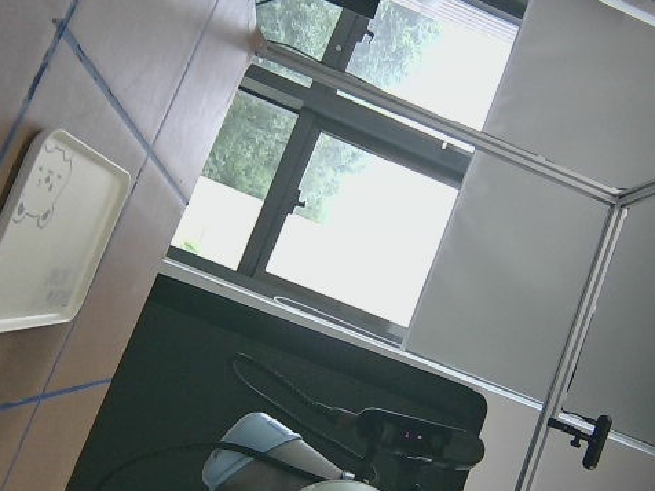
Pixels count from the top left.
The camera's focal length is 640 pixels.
Input: Check which of the point at column 270, row 138 and the point at column 109, row 63 is farther from the camera.
Output: The point at column 270, row 138.
Input: What distance separates the point at column 193, row 95 from the camera? Round it.
Output: Around 1.1 metres.
Input: In this picture, how far from the camera is the point at column 646, row 195? Round it.
Output: Around 1.4 metres.
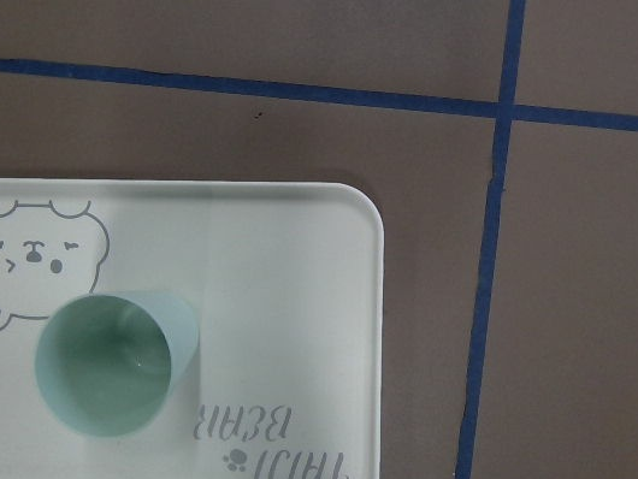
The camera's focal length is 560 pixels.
Input: What distance separates the point at column 337, row 267 from the camera? Round it.
Output: Around 0.4 metres.
Input: In this picture, how far from the camera is the point at column 400, row 132? Round it.
Output: Around 0.4 metres.
